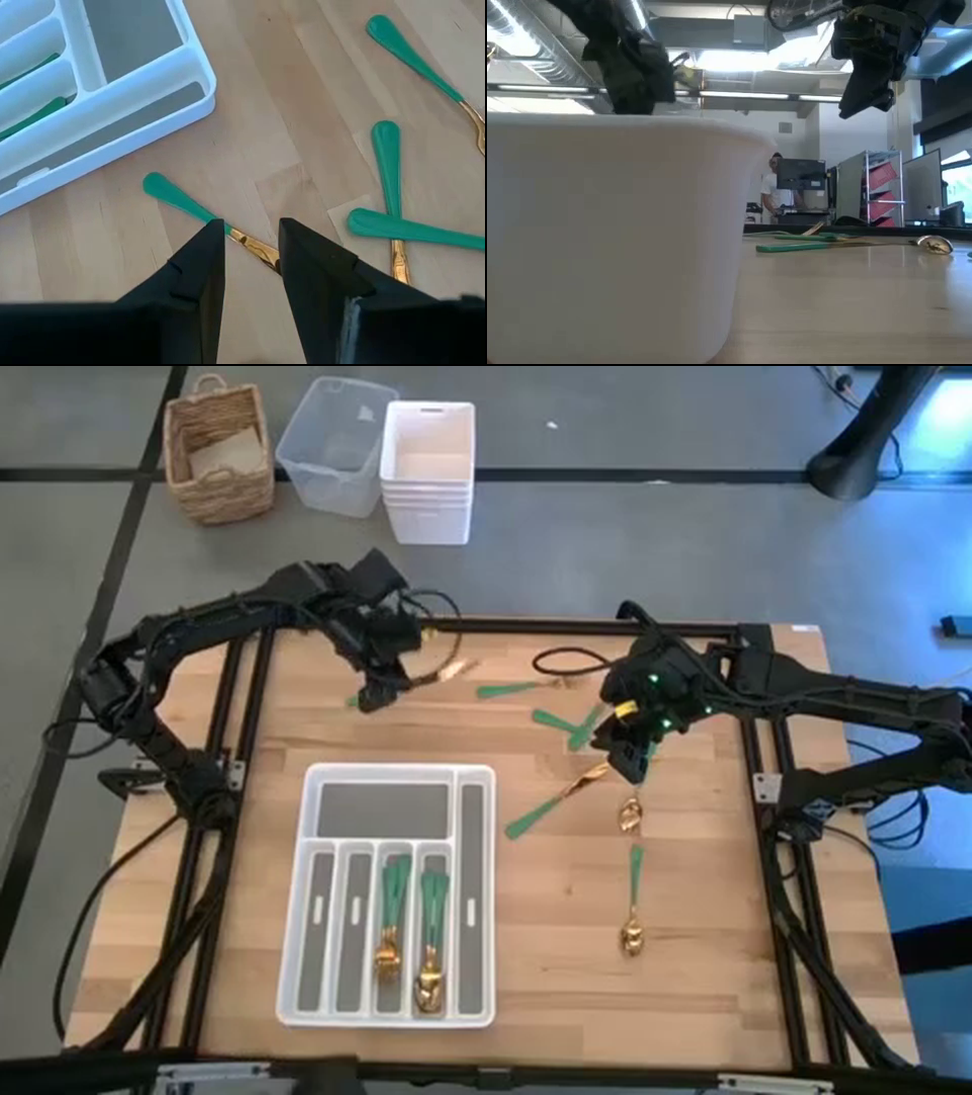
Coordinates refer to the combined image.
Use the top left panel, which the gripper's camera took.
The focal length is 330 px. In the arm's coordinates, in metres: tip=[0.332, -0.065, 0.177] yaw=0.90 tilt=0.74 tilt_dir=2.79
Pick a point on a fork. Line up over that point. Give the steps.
Fork: at (450, 91)
Where the gripper would land: (293, 273)
Gap right in the picture ≈ 0.140 m
Gap up in the picture ≈ 0.147 m
Picture right, in the arm's axes = (cos(yaw), sin(yaw)) = (cos(0.90), sin(0.90)) = (0.622, 0.783)
Picture up, in the arm's axes = (-sin(yaw), cos(yaw)) = (-0.783, 0.622)
Move = gap right × picture right + gap up × picture up = 0.140 × (0.622, 0.783) + 0.147 × (-0.783, 0.622) = (-0.028, 0.201) m
Target = tip + move = (0.332, -0.065) + (-0.028, 0.201) = (0.304, 0.136) m
Distance to move = √((-0.028)² + 0.201²) = 0.203 m
Already lined up (within 0.02 m)? 0.203 ≥ 0.02, so no
